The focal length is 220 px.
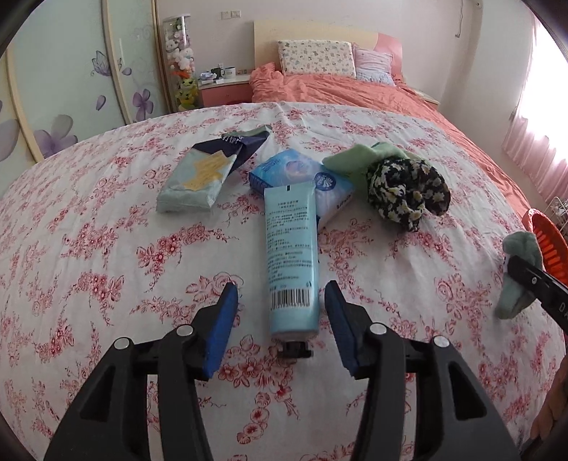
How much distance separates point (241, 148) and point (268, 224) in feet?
0.273

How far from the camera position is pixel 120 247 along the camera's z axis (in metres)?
0.144

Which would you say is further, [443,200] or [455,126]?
[455,126]

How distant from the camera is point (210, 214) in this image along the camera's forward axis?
0.550ft

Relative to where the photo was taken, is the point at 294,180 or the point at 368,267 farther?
the point at 294,180

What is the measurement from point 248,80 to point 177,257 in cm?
183.1

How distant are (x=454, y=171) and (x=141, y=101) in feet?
6.212

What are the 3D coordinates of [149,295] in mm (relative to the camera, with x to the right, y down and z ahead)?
(-88, 42, 122)

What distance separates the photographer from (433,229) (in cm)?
16.5

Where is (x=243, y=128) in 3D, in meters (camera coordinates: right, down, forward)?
(-0.053, -0.134, 0.267)

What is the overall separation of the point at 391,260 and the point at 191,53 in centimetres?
219.4

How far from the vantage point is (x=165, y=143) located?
25.0 centimetres

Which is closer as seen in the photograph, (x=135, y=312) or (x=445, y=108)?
(x=135, y=312)

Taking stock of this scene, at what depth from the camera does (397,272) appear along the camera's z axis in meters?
0.139

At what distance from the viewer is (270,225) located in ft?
0.434

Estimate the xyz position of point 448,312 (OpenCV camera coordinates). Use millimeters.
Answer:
(116, 57, 117)

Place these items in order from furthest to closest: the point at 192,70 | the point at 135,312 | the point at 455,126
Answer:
the point at 455,126
the point at 192,70
the point at 135,312

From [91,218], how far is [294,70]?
6.154 ft

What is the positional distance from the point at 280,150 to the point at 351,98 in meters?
1.267

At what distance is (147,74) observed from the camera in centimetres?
124.6

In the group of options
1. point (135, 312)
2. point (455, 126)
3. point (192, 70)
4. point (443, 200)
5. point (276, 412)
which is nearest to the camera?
point (276, 412)

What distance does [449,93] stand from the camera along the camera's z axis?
1915mm

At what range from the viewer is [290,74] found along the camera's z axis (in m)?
1.495
